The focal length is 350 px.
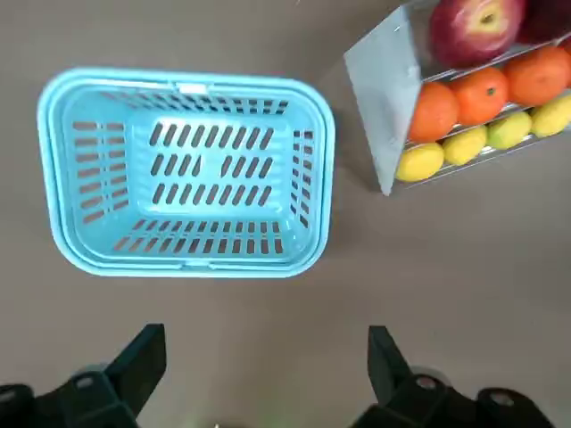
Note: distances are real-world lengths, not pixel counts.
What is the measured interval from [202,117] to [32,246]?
14.13 inches

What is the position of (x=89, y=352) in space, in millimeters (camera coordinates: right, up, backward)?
(-361, -245, -628)

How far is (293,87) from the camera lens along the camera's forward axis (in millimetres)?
376

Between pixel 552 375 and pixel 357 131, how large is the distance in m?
0.68

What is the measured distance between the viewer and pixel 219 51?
1.726 feet

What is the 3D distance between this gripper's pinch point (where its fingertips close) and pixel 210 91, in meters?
0.31

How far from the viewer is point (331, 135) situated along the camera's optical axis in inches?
15.50

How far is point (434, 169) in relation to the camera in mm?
545

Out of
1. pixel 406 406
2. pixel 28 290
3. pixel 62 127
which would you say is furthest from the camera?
pixel 28 290

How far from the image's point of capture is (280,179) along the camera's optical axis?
580 mm

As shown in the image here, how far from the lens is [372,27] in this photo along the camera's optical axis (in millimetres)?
535

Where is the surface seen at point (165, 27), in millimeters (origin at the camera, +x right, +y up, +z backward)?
(-181, 286, -512)

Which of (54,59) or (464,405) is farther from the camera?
(54,59)

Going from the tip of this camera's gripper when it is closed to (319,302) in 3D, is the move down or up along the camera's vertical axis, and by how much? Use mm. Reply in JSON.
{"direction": "down", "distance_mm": 105}

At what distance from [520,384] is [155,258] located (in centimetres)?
78.8

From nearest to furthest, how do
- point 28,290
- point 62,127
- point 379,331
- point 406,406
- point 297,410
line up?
point 406,406 < point 379,331 < point 62,127 < point 28,290 < point 297,410

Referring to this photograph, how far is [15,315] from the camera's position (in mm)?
599

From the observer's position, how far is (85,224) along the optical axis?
1.419 ft

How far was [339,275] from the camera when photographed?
633 mm

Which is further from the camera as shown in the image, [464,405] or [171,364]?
[171,364]

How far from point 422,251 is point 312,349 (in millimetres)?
278

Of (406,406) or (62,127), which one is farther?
(62,127)

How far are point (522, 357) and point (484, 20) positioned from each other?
0.69 meters

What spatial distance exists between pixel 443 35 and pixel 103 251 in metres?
0.45

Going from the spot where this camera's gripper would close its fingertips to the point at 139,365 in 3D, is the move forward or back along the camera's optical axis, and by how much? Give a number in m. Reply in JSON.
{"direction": "back", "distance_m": 0.038}

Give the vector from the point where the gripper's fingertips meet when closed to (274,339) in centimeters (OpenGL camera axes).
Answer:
(-1.6, -17.7, -49.7)

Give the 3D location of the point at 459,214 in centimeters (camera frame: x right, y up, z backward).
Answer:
(31.1, 0.8, -62.4)
